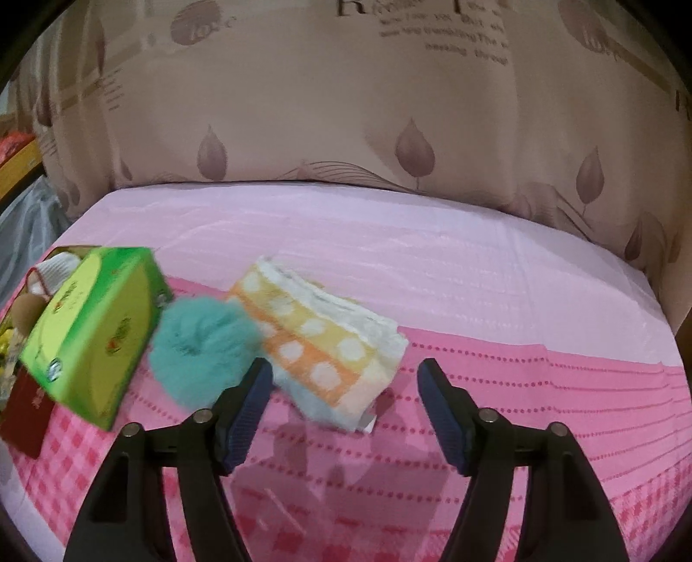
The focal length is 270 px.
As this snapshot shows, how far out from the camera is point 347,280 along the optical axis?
8.44 inches

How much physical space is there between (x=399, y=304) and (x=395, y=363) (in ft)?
0.257

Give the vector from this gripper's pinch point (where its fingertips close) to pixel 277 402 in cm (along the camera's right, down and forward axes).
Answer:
(-4.1, 2.8, 1.5)

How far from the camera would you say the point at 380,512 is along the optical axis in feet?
0.328

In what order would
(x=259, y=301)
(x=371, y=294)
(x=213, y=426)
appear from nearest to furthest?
(x=213, y=426) < (x=259, y=301) < (x=371, y=294)

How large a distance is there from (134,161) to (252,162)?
291mm

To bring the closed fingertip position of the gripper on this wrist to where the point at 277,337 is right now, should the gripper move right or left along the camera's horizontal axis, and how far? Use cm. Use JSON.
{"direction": "left", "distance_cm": 3.8}

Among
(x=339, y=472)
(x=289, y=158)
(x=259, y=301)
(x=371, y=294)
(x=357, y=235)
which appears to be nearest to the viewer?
(x=339, y=472)

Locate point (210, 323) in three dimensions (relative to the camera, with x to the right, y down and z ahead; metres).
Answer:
(-0.066, 0.015, 0.118)

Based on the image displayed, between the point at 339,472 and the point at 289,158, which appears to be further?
the point at 289,158

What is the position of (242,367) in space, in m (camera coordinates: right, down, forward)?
(-0.052, 0.038, 0.124)

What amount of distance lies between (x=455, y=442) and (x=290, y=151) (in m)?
0.347

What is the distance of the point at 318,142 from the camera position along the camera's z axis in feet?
0.958

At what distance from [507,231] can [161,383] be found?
354mm

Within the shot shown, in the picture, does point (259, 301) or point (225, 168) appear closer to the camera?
point (259, 301)

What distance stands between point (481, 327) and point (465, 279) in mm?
52

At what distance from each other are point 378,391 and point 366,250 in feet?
0.483

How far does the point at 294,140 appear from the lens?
294 millimetres

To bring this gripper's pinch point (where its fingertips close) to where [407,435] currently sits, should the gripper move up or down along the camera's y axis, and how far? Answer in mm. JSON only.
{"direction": "down", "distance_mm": 43}

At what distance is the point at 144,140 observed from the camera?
31.1cm

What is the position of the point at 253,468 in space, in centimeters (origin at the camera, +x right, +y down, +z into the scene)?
(-4.9, 9.4, 11.5)

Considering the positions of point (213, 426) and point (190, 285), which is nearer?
point (213, 426)

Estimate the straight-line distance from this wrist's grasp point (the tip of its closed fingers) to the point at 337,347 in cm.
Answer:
1.1

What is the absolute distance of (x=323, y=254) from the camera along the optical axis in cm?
23.7

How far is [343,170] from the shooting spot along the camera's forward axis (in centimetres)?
31.4

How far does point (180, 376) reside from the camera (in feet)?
0.377

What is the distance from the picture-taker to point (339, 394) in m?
0.120
